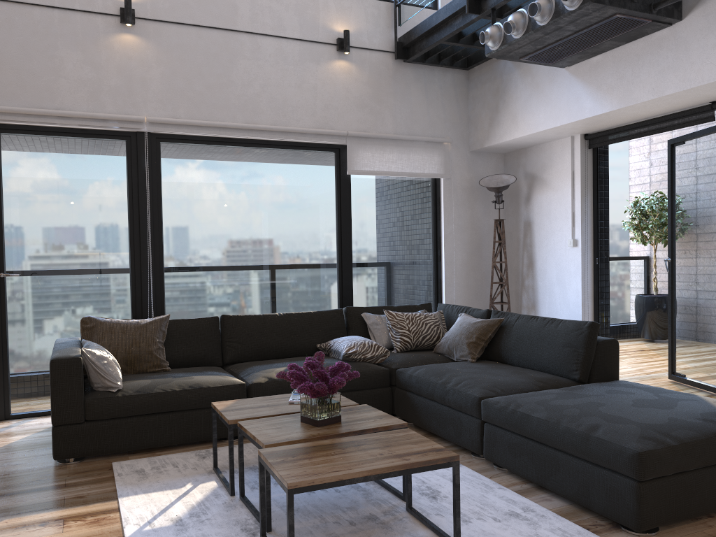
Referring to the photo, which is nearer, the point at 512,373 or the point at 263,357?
the point at 512,373

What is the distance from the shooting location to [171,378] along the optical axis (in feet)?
12.2

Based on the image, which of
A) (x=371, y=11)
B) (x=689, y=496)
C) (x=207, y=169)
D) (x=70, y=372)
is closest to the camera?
(x=689, y=496)

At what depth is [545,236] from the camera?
545cm

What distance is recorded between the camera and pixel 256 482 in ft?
9.83

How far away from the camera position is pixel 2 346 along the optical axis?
4.30m

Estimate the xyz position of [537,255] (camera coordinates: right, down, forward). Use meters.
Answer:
(1.61, -0.20, 5.55)

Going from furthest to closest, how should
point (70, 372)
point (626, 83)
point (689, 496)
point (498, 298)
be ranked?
point (498, 298)
point (626, 83)
point (70, 372)
point (689, 496)

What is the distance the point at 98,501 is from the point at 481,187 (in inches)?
168

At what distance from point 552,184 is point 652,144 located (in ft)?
12.1

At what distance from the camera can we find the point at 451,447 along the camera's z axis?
351cm

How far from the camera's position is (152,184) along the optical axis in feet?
15.3

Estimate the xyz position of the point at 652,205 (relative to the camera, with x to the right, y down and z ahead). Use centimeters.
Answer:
(359, -88, 758)

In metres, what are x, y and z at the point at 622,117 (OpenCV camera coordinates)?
(1.89, -1.15, 4.43)

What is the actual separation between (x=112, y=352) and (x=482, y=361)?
2.38m

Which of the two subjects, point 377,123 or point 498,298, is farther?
point 498,298

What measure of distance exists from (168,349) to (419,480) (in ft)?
6.72

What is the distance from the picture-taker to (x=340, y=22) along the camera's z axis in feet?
17.1

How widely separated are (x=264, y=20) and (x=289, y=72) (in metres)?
0.43

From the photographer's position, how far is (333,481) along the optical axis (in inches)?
81.4

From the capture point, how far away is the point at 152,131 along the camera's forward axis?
182 inches

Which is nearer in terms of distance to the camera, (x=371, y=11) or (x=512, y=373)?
(x=512, y=373)

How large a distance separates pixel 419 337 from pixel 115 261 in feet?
7.64
